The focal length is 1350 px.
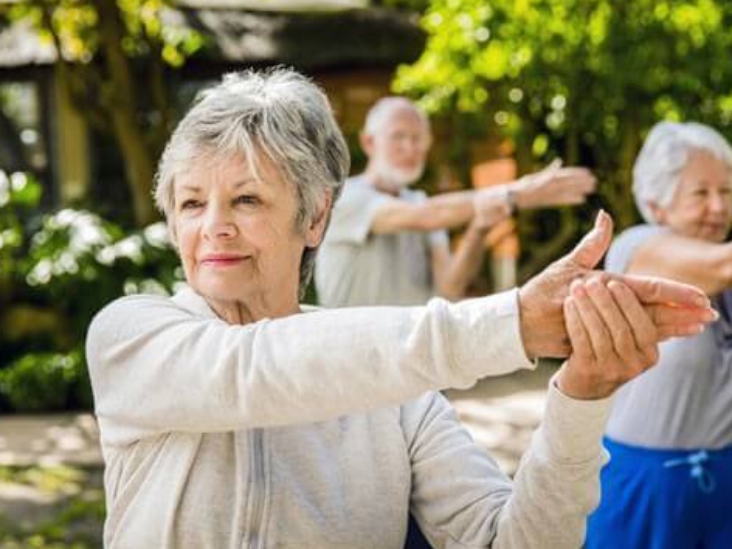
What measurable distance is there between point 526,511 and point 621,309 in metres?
0.40

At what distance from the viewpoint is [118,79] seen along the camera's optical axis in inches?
392

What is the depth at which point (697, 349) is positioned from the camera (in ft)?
10.6

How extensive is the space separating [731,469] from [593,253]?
1825 mm

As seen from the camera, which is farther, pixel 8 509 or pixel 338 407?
pixel 8 509

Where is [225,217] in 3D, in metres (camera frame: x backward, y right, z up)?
(-1.82, -0.19, 0.08)

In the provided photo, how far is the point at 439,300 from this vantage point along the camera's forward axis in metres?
1.56

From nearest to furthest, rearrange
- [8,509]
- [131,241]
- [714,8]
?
1. [8,509]
2. [714,8]
3. [131,241]

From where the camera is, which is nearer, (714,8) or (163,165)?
(163,165)

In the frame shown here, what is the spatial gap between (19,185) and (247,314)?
8599mm

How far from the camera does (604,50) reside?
831 centimetres

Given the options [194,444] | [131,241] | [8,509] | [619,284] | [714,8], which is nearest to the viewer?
[619,284]

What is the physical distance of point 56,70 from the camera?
1119 cm

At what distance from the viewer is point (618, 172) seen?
9.59 meters

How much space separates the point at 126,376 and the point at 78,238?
26.3 feet

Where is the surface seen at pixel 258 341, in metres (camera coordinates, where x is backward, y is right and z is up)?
(-1.62, -0.13, -0.08)

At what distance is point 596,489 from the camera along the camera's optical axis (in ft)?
5.83

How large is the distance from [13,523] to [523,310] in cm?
506

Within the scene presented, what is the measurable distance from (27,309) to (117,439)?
7850 mm

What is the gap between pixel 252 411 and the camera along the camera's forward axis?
160 cm

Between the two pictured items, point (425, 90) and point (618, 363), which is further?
point (425, 90)

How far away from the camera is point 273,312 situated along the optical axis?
6.39 ft

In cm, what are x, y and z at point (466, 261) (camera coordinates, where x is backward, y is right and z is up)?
(-429, 32, 4)
